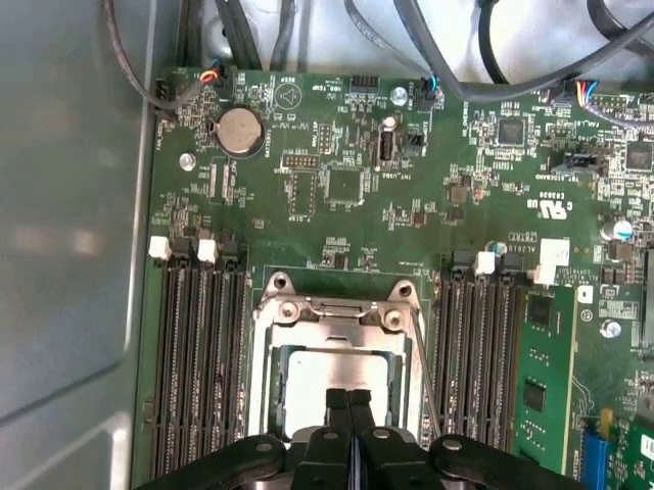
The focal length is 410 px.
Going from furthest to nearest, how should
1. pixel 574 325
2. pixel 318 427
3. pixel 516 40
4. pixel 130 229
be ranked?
pixel 516 40, pixel 130 229, pixel 574 325, pixel 318 427

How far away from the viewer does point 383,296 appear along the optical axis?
18.2 centimetres

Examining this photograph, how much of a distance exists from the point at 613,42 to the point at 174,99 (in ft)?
0.626

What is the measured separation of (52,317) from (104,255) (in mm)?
34

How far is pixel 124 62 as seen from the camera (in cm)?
15.1

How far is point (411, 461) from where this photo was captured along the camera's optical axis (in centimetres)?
9.5

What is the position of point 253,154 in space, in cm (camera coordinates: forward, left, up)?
(18.5, 3.2, 4.3)

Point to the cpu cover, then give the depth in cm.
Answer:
(337, 327), 17.5 cm

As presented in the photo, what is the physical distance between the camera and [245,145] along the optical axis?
17.9cm

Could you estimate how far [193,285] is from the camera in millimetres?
180

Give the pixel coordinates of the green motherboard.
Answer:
(347, 153)

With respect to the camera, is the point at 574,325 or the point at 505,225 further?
the point at 505,225

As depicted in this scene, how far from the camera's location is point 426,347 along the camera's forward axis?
0.588ft

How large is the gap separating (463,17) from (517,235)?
109mm

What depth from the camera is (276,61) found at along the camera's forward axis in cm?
19.8

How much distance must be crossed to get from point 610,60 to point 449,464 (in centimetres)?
20.3

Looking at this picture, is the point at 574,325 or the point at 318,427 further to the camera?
the point at 574,325

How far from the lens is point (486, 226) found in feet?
0.596

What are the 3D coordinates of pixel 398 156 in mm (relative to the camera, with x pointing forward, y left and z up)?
(183, -33, 42)
